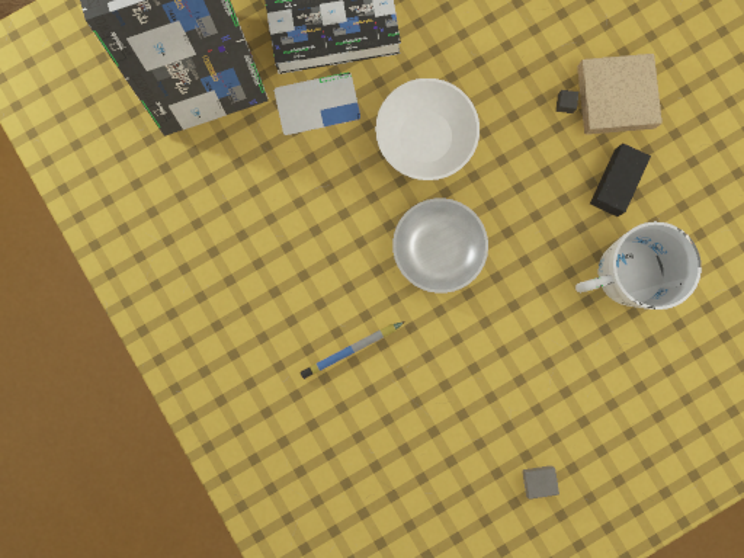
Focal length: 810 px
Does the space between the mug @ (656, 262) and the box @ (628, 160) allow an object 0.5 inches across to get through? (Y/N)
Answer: Y
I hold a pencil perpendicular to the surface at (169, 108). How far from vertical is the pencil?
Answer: about 76°
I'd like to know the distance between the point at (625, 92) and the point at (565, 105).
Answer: about 2.5 inches
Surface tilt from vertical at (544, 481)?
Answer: about 90°
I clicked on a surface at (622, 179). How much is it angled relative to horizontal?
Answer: about 0°
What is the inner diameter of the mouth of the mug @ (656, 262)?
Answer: about 3.2 inches
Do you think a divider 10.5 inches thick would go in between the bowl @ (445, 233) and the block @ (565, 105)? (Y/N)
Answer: N
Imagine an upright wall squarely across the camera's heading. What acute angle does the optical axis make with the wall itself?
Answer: about 5°
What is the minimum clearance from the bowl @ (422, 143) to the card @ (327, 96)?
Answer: about 1.3 inches
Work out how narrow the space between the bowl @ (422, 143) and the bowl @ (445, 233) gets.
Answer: about 0.8 inches
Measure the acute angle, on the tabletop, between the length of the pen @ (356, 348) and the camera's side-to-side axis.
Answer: about 28°
